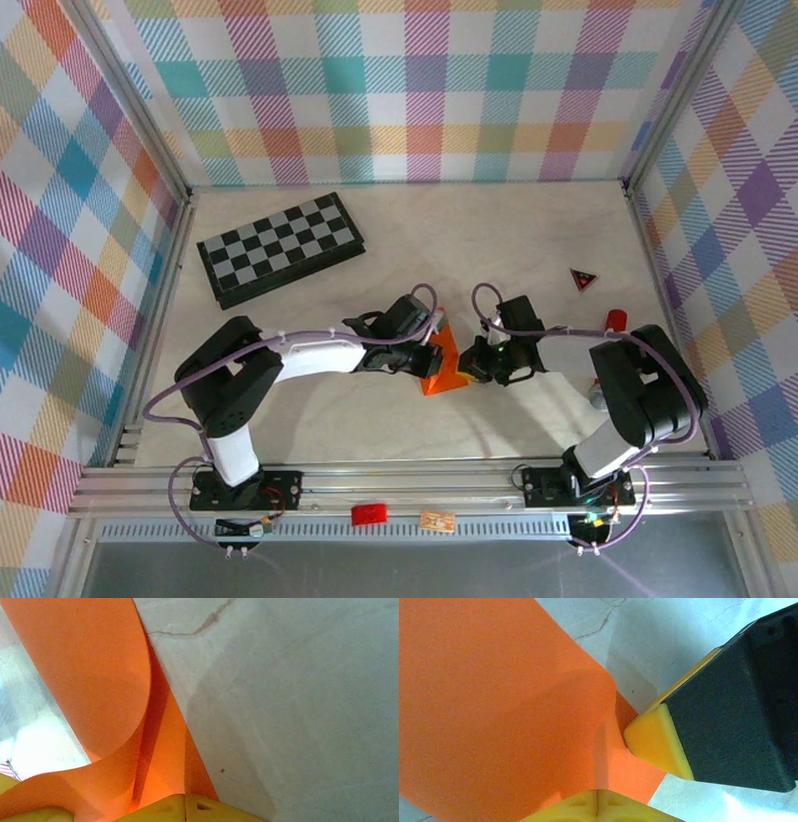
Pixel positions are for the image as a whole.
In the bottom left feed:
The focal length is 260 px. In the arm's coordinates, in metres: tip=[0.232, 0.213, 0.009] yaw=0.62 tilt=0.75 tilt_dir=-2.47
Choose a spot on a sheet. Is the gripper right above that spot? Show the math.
Sheet: at (83, 661)
Where the gripper would land: (190, 804)
Offset right in the image ≈ -0.054 m
Offset up in the image ≈ 0.042 m
Image right, in the arm's axes = (cos(yaw), sin(yaw)) = (cos(0.62), sin(0.62)) = (0.814, 0.581)
Image up, in the arm's axes = (-sin(yaw), cos(yaw)) = (-0.581, 0.814)
Move = offset right × image right + offset up × image up = -0.054 × (0.814, 0.581) + 0.042 × (-0.581, 0.814) = (-0.068, 0.003) m
Target = tip + move = (0.232, 0.213) + (-0.068, 0.003) = (0.164, 0.216) m
Distance to move = √((-0.068)² + 0.003²) = 0.068 m
Lined up (within 0.02 m)? 0.068 ≥ 0.02, so no
